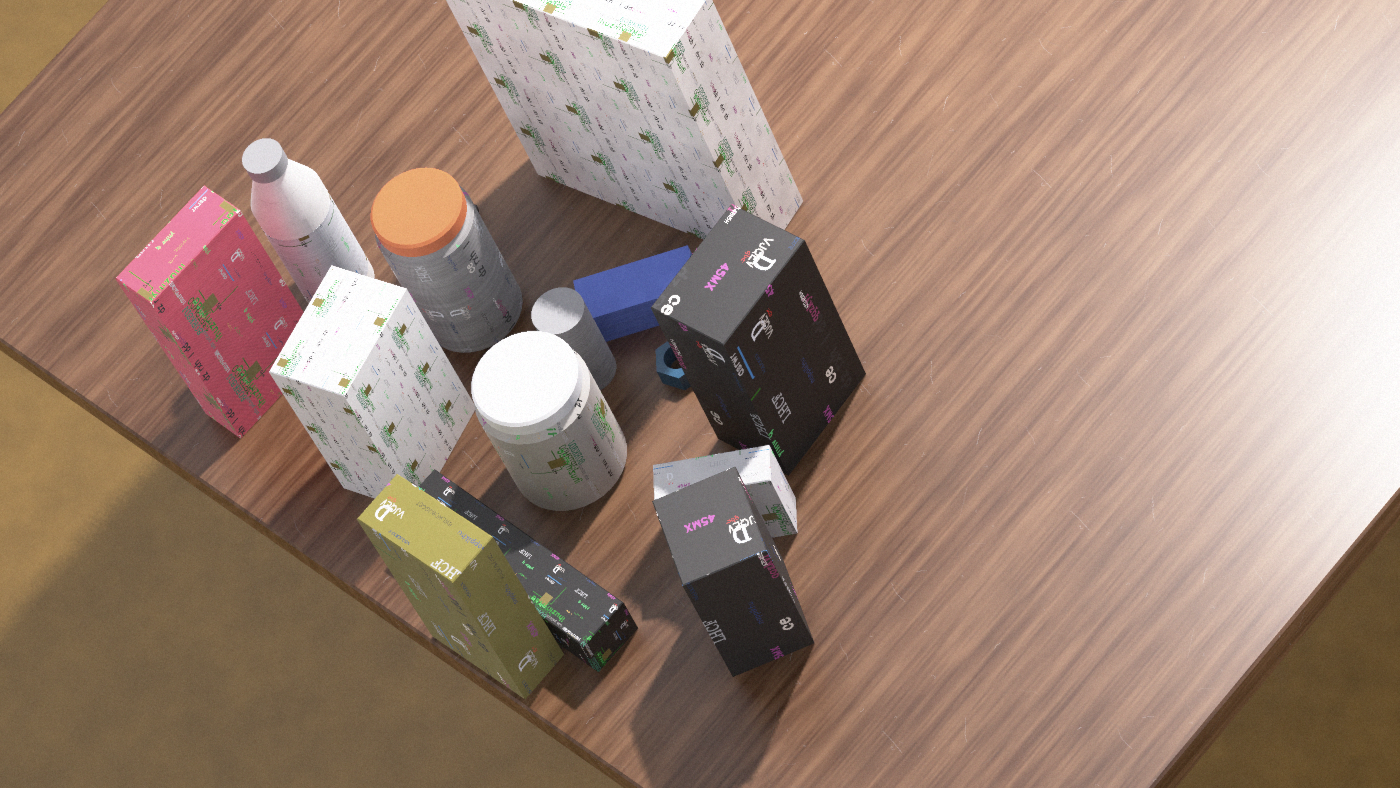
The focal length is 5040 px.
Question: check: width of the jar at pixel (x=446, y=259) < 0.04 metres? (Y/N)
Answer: N

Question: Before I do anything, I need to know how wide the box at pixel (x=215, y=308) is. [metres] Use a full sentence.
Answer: Width-wise, the box at pixel (x=215, y=308) comes in at 0.10 metres.

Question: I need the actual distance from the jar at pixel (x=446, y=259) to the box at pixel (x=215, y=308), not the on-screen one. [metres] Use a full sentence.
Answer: Going straight from the jar at pixel (x=446, y=259) to the box at pixel (x=215, y=308) covers 0.17 metres.

